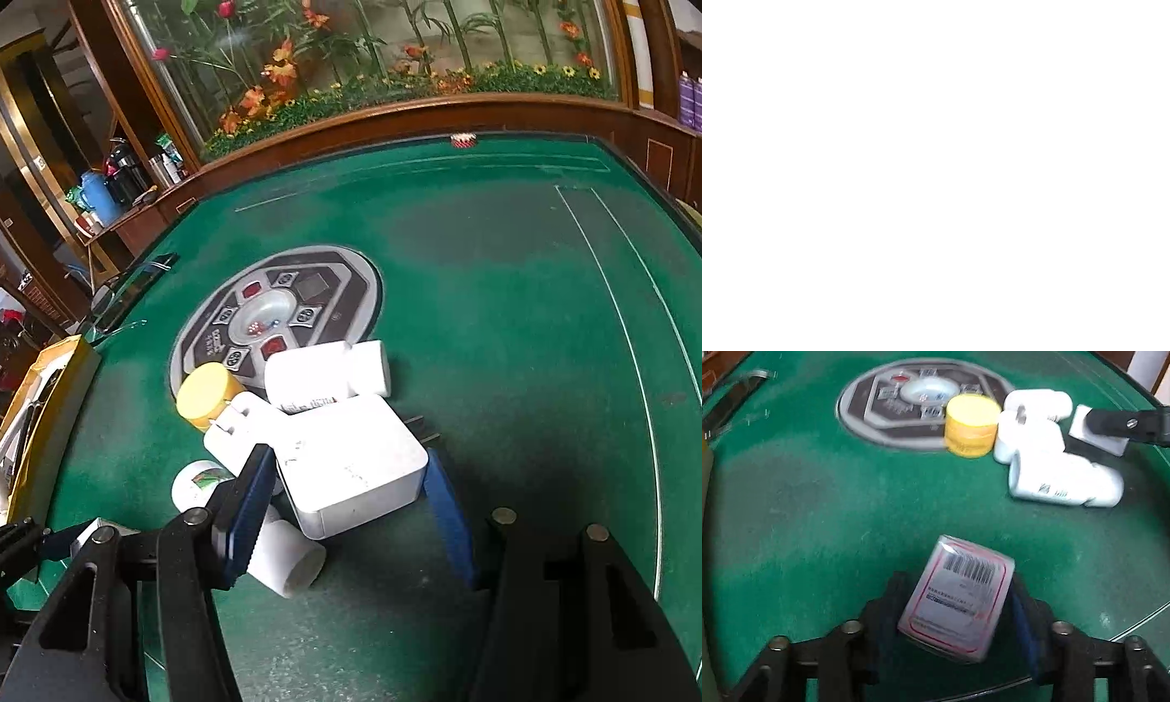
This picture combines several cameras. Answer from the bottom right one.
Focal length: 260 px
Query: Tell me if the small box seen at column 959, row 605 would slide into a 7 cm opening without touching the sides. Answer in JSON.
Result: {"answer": true}
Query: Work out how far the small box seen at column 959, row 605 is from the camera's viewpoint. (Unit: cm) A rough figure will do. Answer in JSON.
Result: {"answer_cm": 9}
